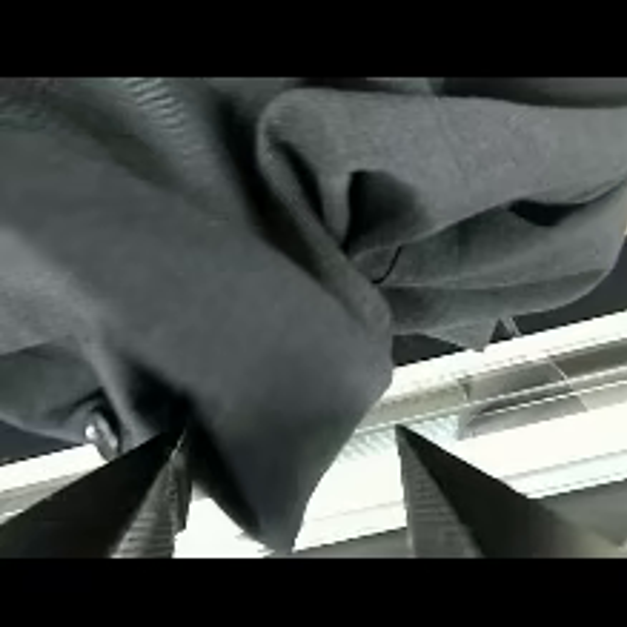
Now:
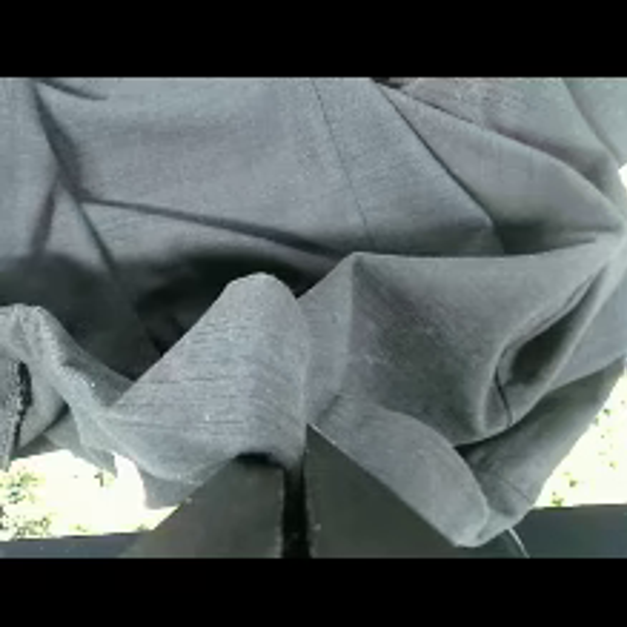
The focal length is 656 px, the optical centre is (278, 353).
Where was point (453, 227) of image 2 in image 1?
out of view
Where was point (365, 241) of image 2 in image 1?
out of view
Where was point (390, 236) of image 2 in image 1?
out of view
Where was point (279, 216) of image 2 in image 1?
out of view
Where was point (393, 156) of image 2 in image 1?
out of view
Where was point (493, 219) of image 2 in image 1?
out of view
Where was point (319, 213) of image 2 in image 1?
out of view
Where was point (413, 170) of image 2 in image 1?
out of view
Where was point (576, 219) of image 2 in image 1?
out of view
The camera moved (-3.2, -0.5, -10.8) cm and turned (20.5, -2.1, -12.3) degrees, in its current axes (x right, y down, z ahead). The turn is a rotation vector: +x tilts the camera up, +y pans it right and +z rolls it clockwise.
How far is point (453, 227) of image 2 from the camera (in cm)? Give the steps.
Same point in image 1: out of view, so can't triangulate
Depth by eye ≈ 29.8 cm
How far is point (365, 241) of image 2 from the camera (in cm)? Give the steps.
Same point in image 1: out of view, so can't triangulate
Depth by eye ≈ 29.8 cm
